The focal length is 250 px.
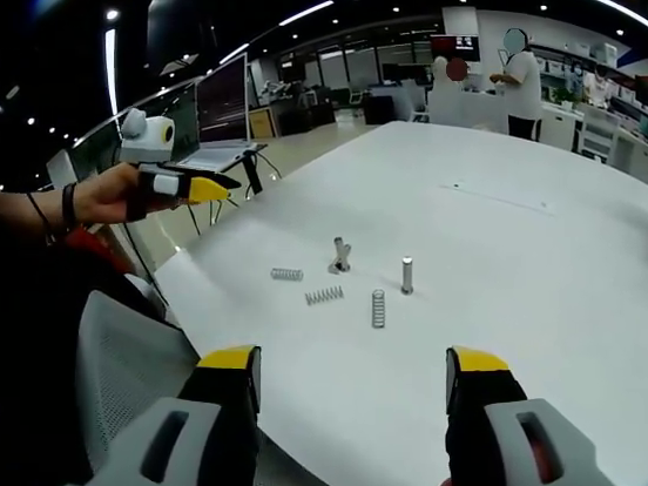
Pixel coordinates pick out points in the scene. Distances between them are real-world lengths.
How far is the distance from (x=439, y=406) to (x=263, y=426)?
0.187 meters

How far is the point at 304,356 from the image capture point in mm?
278

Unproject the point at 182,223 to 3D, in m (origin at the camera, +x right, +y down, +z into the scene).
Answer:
(-1.753, -0.235, 2.711)

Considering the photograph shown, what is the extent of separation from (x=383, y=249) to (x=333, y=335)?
0.556 ft

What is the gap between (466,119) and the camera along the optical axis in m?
1.018

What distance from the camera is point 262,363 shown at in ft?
0.920

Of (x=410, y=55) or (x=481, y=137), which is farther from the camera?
(x=410, y=55)

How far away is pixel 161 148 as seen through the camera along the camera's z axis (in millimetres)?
261

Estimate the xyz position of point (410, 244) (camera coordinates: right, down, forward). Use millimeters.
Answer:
(141, 3, 389)

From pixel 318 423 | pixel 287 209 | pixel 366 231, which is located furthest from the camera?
pixel 287 209

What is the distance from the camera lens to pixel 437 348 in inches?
9.57

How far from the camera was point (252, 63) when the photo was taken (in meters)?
4.701

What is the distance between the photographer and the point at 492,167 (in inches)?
21.74

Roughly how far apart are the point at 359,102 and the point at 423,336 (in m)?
5.638

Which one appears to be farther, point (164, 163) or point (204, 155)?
point (204, 155)

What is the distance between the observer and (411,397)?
0.680 feet

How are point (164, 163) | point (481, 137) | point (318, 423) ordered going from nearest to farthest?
point (318, 423) < point (164, 163) < point (481, 137)

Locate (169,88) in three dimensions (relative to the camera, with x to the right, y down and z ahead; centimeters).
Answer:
(-378.1, -360.4, 420.4)

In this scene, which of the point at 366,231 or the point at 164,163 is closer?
the point at 164,163

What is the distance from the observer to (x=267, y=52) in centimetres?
463.2

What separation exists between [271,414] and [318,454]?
0.229ft

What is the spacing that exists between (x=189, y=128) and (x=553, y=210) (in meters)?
6.250

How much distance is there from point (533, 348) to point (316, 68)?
20.606 ft
